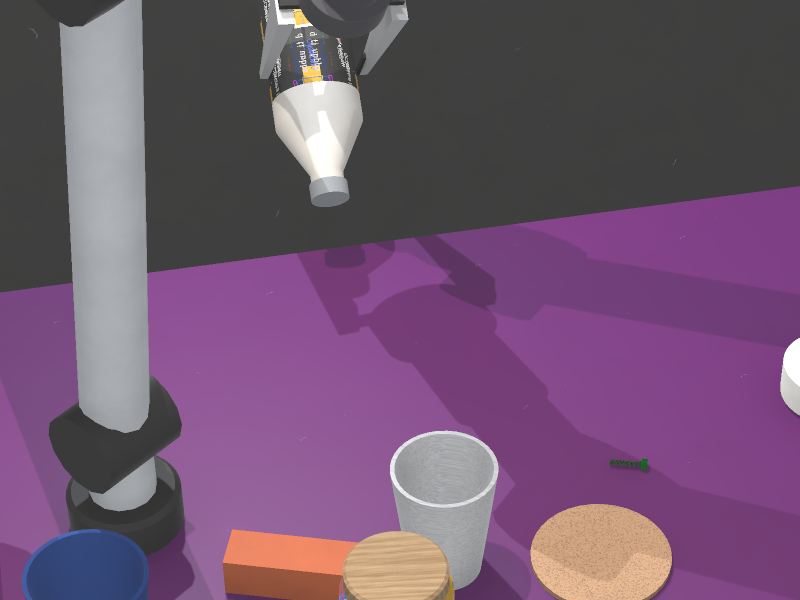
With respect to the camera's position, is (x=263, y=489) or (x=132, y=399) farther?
(x=263, y=489)

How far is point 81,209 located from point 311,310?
0.421 metres

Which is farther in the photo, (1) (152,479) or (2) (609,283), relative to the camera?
(2) (609,283)

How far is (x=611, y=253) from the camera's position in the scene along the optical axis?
1.869 meters

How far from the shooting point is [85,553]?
4.960ft

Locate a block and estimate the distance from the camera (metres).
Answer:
(284, 566), 1.578 metres

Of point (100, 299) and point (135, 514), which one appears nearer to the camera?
point (100, 299)

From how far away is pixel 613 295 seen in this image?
6.005ft

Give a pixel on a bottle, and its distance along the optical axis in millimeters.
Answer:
[316, 105], 1803 millimeters

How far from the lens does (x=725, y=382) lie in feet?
5.750

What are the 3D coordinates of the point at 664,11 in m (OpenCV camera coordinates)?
(0.243, -0.265, 2.147)

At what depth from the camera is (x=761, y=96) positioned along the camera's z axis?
87.91 inches

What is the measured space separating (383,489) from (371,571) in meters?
0.242

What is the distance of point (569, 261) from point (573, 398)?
15.9 cm

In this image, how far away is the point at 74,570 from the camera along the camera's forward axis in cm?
151.7

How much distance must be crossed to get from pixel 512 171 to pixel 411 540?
2.738ft

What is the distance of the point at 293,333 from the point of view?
1803 millimetres

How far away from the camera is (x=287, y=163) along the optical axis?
2178 mm

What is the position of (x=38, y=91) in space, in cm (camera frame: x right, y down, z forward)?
(-32.1, -18.5, 207.5)
